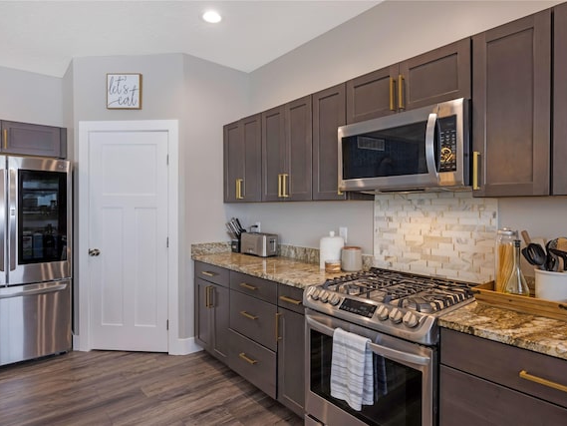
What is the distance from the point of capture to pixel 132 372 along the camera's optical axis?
3019mm

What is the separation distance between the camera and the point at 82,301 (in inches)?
136

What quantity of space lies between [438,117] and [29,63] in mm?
3853

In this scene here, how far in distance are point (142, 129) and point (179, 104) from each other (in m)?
0.42

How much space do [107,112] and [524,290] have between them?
11.7ft

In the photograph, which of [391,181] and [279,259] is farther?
[279,259]

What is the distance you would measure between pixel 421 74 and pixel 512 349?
1.39 metres

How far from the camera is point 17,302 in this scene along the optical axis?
10.4 feet

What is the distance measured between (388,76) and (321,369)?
1.70 meters

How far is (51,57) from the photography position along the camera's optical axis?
3436 mm

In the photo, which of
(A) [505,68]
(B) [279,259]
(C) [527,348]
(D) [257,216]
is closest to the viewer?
(C) [527,348]

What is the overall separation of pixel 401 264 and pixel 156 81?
9.00 ft

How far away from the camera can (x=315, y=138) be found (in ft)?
8.34

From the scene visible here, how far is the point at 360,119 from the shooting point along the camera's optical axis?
221 centimetres

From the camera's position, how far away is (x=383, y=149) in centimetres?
202

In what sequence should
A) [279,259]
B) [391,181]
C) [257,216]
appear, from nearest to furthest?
[391,181] < [279,259] < [257,216]

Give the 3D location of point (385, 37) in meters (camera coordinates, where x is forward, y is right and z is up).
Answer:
(2.47, 0.71, 1.22)

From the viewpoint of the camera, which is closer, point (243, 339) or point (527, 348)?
point (527, 348)

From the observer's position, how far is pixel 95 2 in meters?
2.55

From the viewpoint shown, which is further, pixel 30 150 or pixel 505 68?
pixel 30 150

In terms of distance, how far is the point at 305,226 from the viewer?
3162 millimetres

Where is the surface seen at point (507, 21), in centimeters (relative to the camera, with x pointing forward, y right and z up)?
(186, 119, 101)

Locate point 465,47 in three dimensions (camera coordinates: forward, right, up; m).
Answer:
(1.70, 0.88, 0.80)
